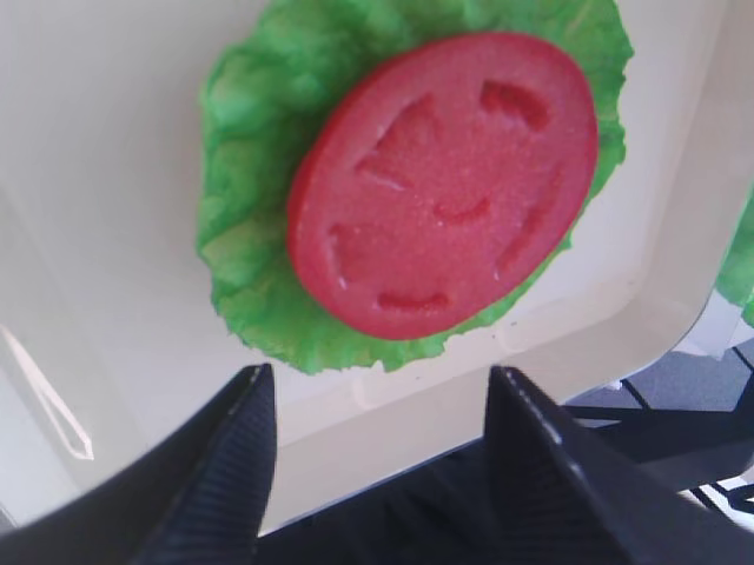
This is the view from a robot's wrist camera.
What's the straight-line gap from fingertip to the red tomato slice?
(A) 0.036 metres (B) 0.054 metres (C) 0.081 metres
(B) 0.054 metres
